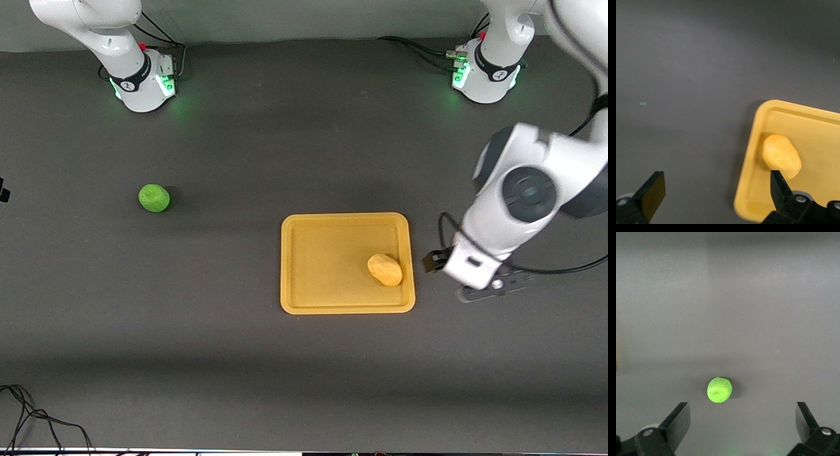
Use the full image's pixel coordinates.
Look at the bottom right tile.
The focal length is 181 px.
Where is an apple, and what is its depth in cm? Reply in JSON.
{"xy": [719, 389], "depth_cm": 53.9}
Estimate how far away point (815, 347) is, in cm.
56.9
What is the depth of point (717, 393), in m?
0.538
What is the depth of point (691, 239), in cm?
50.2
